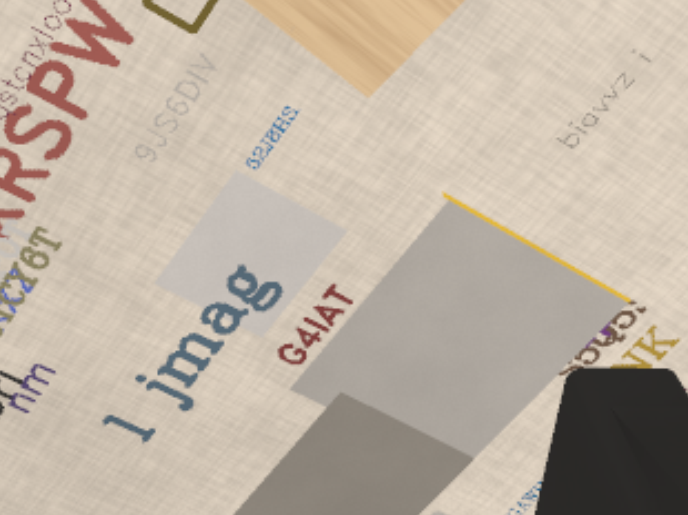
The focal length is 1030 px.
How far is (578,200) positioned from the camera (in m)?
0.298

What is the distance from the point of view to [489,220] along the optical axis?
298mm

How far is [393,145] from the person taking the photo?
281 mm

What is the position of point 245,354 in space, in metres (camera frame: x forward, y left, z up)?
(0.315, 0.030, -0.029)

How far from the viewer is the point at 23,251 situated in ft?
0.937

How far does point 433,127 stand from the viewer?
28.0cm

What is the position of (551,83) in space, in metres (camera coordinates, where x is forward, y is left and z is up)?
(0.277, -0.054, 0.046)

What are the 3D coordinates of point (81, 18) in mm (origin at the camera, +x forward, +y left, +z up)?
(250, 66, 60)

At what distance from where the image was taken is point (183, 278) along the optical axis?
29.7cm

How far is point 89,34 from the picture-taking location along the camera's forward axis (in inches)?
9.93

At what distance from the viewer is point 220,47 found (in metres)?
0.259

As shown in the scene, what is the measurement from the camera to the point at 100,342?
306 millimetres
